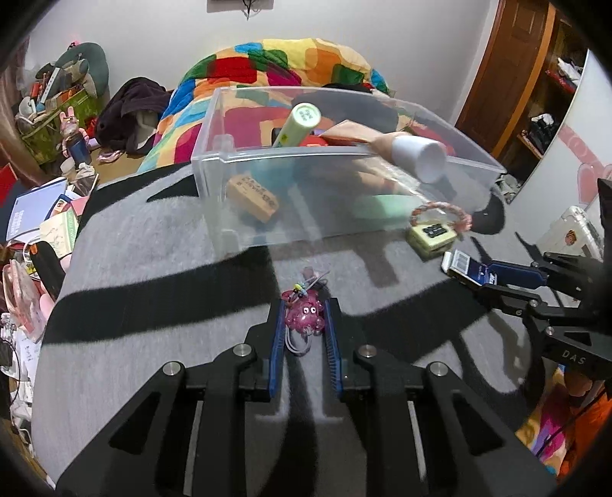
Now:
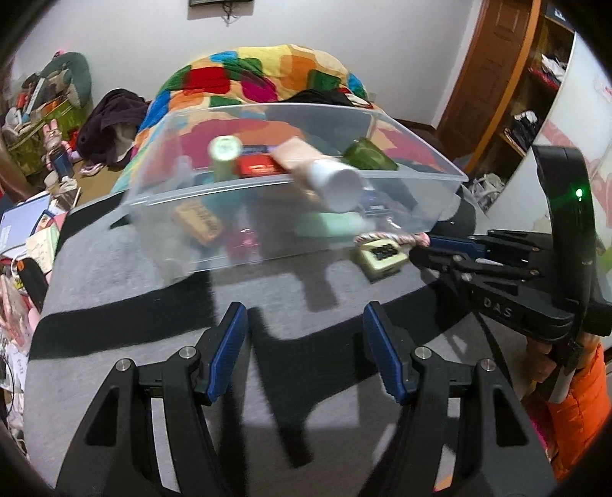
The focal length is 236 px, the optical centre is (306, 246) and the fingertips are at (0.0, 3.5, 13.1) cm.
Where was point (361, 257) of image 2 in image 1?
[413, 237]
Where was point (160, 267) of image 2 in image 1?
[213, 239]
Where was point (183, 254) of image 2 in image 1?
[238, 226]
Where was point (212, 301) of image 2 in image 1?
[273, 276]
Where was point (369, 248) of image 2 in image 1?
[421, 228]
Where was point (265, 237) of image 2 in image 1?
[323, 216]
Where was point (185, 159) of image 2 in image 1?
[228, 137]
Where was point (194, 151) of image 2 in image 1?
[235, 132]
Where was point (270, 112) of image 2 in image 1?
[313, 97]
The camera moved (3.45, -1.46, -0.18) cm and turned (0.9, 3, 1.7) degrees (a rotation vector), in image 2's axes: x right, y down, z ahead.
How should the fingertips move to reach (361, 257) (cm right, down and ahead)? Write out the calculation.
In image 1: (413, 237)
Lens distortion: too large to triangulate
Estimated depth ≈ 17.5 cm
Right of the camera = (x - centre x) · depth / focal length = (361 - 306) · 17.5 / 236 = 4.1 cm
Down from the camera = (y - centre y) · depth / focal length = (257 - 246) · 17.5 / 236 = 0.8 cm
From the fingertips = (right, down, depth) - fingertips = (4.1, 0.8, 17.5) - (0.0, 3.5, 13.1) = (4.1, -2.7, 4.4) cm
Between the fingers? no
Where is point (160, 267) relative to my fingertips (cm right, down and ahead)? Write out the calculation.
In image 1: (213, 239)
Lens distortion: too large to triangulate
Estimated depth ≈ 13.4 cm
Right of the camera ≈ -9.7 cm
Down from the camera ≈ 1.4 cm
From the fingertips = (right, down, depth) - fingertips = (-9.7, 1.4, 13.4) - (0.0, 3.5, 13.1) = (-9.7, -2.1, 0.3) cm
Between the fingers? no
